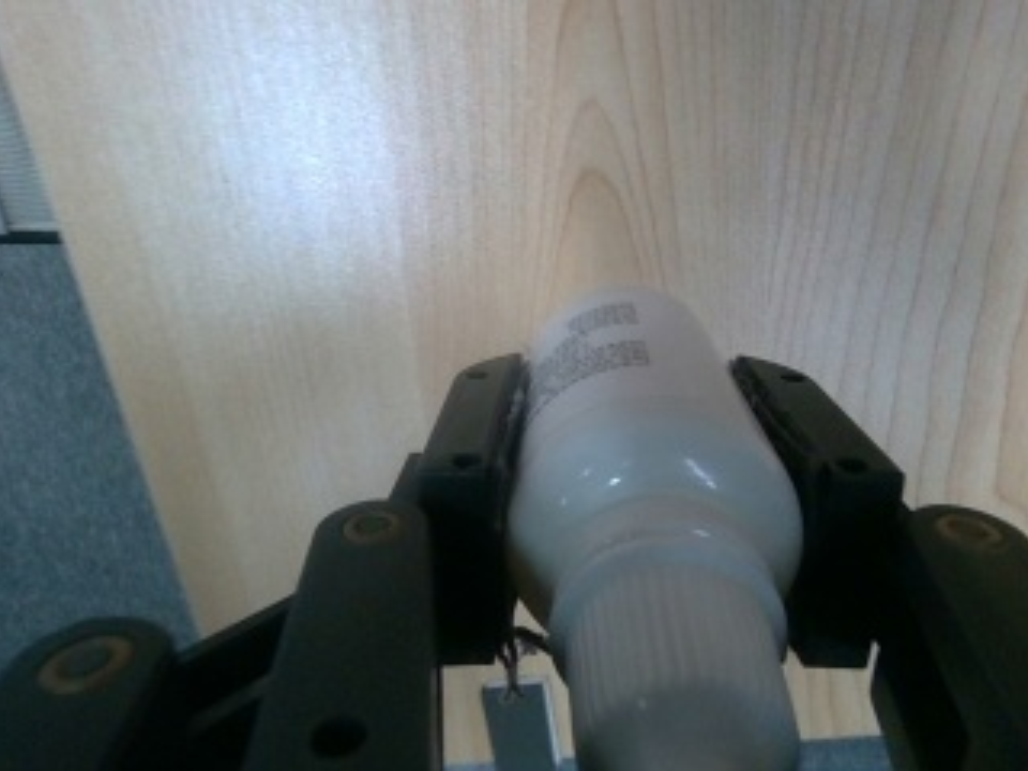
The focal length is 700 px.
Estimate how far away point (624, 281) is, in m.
0.174
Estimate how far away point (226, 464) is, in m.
0.191
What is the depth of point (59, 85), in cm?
15.0
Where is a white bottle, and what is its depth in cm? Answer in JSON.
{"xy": [656, 505], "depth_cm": 7.0}
